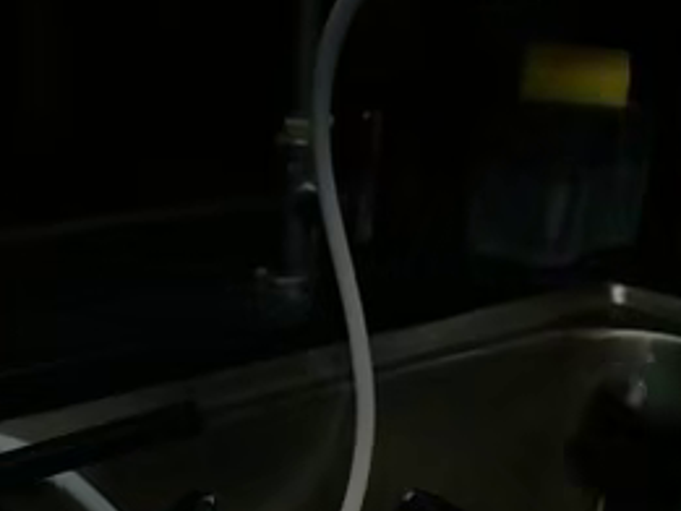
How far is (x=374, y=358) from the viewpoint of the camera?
0.631m

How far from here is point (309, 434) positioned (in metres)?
0.605

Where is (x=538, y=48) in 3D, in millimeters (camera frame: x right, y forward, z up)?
(135, 770, 140)

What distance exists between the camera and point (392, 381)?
63.4cm

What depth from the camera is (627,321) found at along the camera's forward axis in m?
0.762

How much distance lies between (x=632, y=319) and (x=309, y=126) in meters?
0.315

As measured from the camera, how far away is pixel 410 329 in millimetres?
661

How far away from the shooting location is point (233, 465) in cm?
56.8

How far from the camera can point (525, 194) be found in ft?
2.540

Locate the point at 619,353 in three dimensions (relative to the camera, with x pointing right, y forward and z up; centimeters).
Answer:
(19.3, 74.8, -7.1)

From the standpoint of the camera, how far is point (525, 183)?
773 mm

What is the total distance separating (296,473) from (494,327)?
17.7 centimetres

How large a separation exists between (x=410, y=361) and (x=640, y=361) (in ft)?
0.636

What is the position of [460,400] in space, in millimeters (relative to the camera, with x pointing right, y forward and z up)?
(76, 677, -95)

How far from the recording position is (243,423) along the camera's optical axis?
57.0 cm
